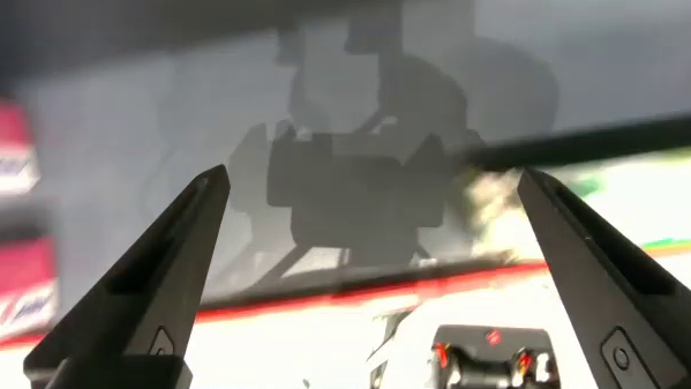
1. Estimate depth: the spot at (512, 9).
19.1 centimetres
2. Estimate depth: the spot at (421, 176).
19.6 centimetres
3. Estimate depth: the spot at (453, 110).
19.4 centimetres
